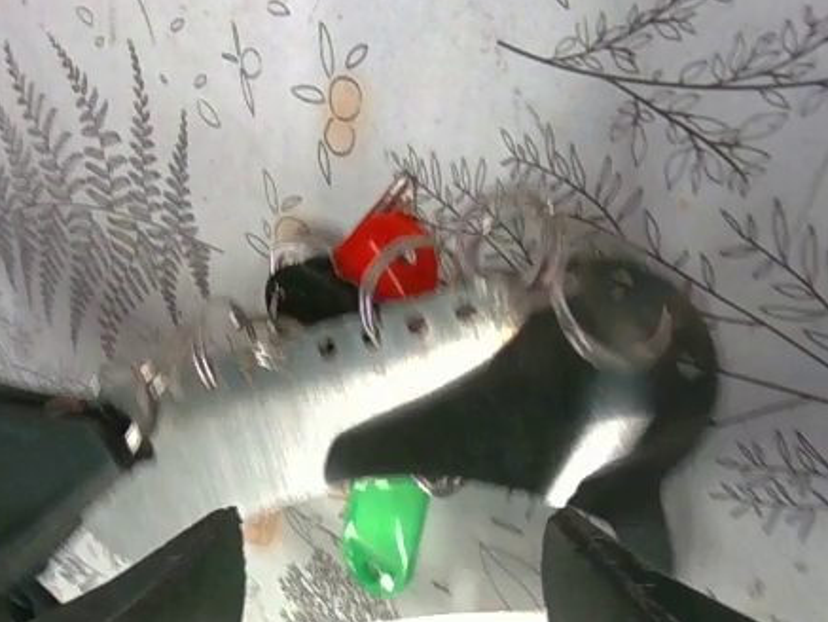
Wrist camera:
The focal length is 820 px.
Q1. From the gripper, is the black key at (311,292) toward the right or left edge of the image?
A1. left

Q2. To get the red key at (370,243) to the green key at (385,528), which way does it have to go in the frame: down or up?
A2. down

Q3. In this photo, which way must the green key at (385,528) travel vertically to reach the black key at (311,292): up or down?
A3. up

